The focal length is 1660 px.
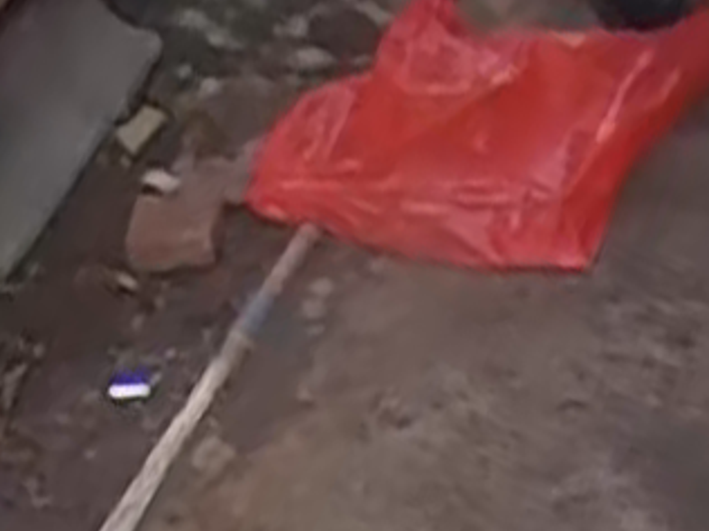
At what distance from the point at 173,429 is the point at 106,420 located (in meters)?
0.06

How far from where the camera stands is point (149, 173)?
1.63 meters

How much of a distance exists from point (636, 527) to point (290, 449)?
28.5 centimetres

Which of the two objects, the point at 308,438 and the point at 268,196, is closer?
the point at 308,438

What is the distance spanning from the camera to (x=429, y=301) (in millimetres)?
1445

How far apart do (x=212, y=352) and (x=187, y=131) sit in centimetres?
34.3

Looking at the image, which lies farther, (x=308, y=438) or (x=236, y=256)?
(x=236, y=256)

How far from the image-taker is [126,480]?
1.26m

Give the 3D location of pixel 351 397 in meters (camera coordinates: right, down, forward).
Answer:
(-0.003, 0.107, 1.338)

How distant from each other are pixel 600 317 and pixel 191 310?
34.6cm

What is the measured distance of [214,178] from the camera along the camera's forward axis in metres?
1.62

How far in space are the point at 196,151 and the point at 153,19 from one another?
0.541 feet

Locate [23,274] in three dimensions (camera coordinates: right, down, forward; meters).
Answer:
(-0.289, 0.009, 1.471)

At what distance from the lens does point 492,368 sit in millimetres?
1370

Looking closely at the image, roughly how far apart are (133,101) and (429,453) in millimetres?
536

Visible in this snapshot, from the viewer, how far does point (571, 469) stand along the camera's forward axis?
123.1 centimetres

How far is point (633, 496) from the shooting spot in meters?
1.21

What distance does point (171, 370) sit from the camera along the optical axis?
1.37 metres

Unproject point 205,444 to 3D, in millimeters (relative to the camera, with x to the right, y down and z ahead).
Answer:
(-116, 140, 1291)

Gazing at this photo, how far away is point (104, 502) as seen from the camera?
1.25 metres
